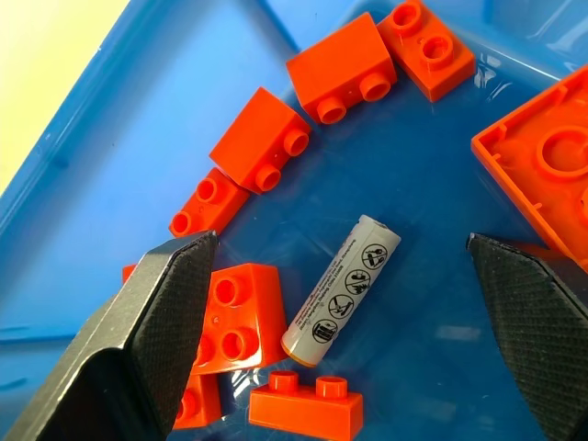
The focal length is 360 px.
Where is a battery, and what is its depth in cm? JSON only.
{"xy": [350, 276], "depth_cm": 10.6}
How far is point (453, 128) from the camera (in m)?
0.109
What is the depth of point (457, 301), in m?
0.102
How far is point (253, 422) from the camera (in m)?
0.110
